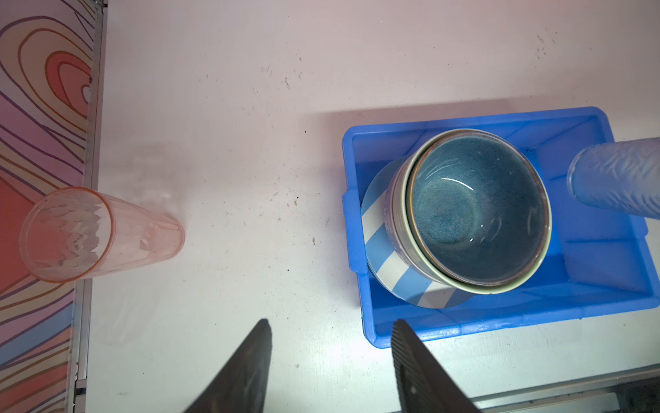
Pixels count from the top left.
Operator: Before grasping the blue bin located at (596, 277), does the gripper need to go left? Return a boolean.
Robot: false
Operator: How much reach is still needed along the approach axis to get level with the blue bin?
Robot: 0.184 m
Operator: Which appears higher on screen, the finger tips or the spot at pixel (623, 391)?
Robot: the finger tips
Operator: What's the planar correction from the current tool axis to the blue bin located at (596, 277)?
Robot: 0.382 m right; 0.150 m down
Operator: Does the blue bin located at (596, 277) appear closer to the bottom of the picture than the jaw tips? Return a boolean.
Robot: false
